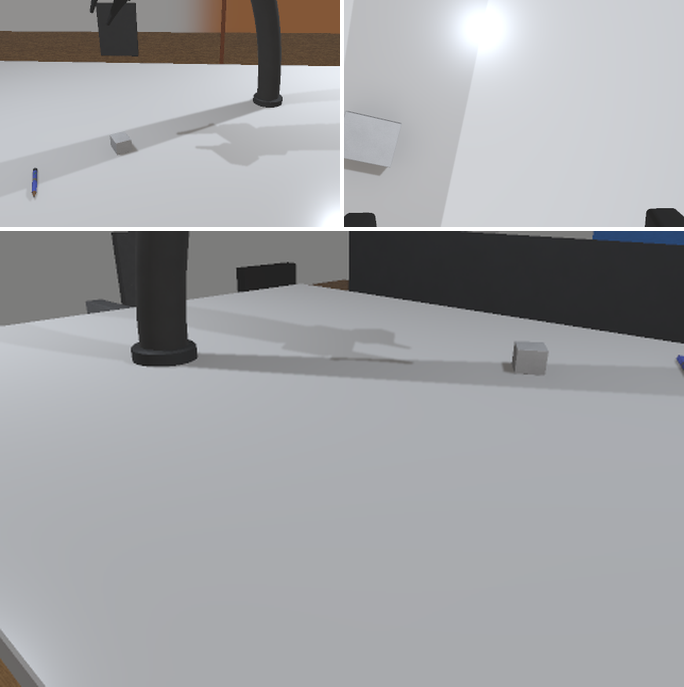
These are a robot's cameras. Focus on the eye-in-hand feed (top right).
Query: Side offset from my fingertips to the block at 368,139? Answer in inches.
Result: Left 4.7 inches.
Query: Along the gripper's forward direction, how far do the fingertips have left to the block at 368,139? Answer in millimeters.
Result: 242 millimeters.
